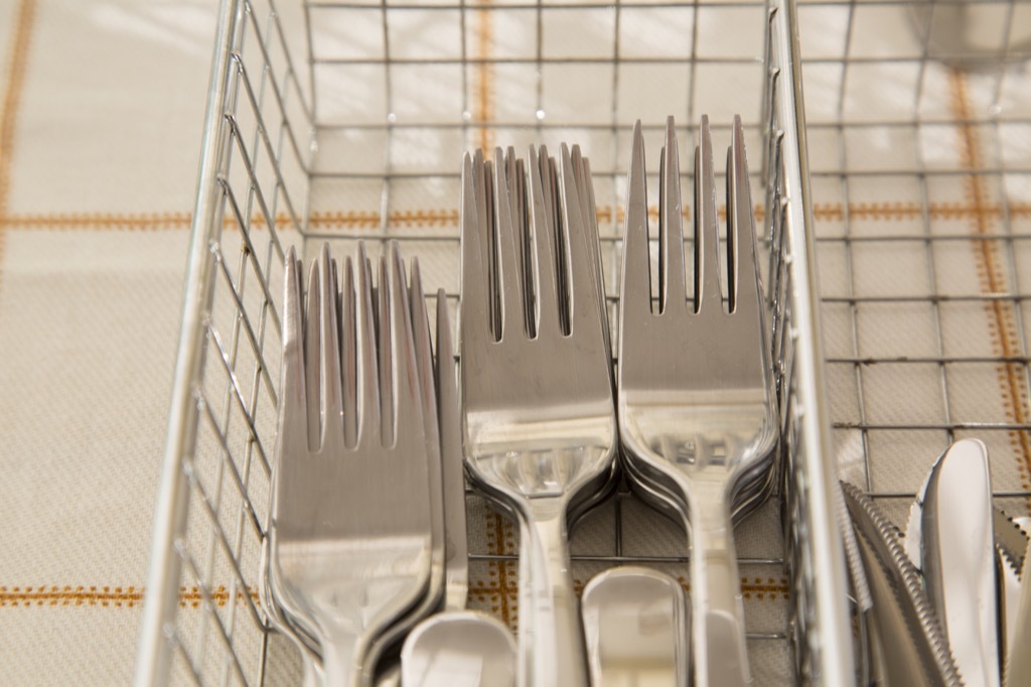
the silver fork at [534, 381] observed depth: 292 mm
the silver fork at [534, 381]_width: 24 mm
